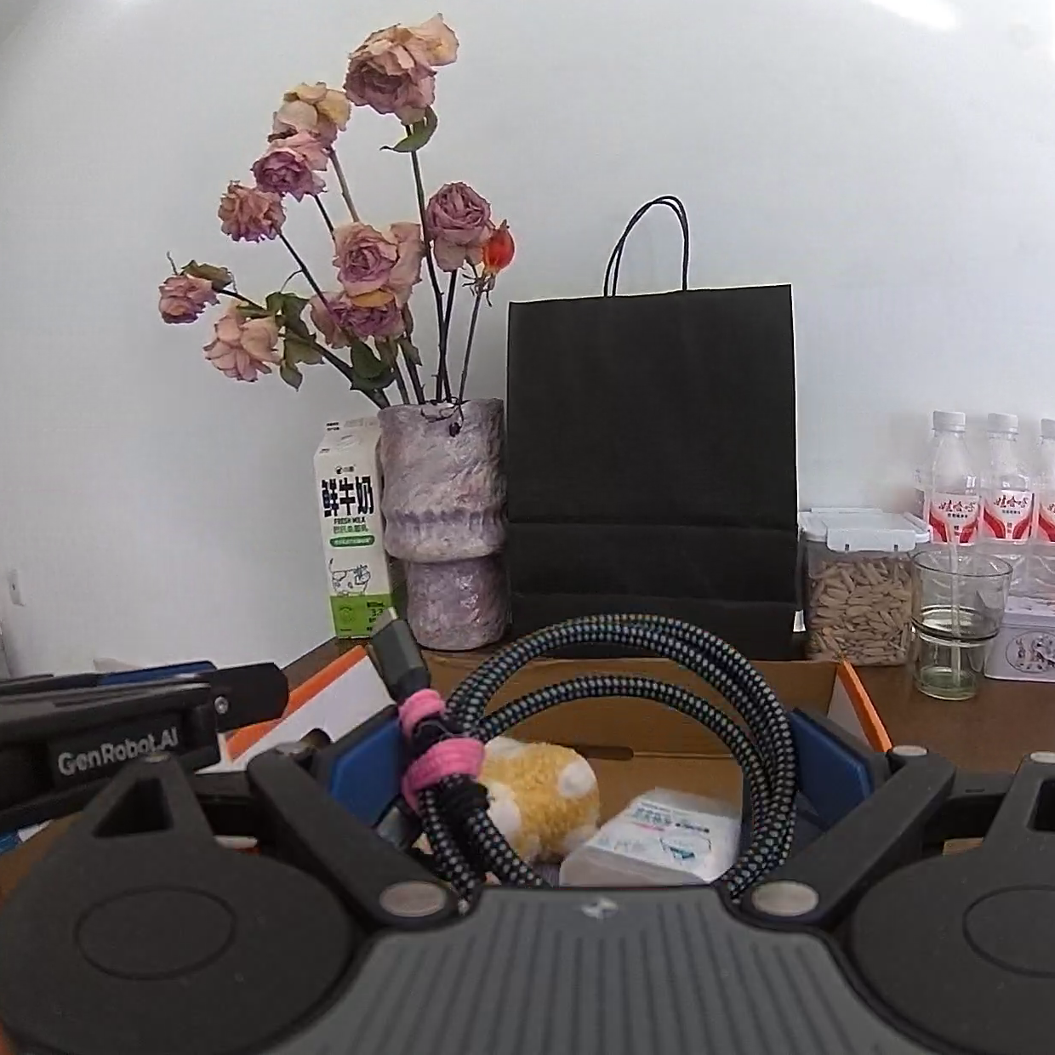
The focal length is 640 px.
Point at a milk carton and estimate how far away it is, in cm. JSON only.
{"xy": [362, 584], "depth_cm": 64.7}
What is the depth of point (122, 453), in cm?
83.1
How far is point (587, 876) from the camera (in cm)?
23.2
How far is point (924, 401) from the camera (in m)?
0.563
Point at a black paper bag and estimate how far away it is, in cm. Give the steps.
Position in the image: (650, 411)
Opposite edges: (507, 427), (795, 427)
Size in the image = 795 - 507 = 288 px
Actual size ~ 25.1 cm
Distance from the camera = focal length * actual size / size in the image = 640 * 25.1 / 288 = 55.8 cm
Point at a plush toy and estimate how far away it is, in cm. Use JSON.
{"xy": [541, 788], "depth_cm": 29.0}
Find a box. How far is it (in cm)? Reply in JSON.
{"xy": [1042, 638], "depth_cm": 45.6}
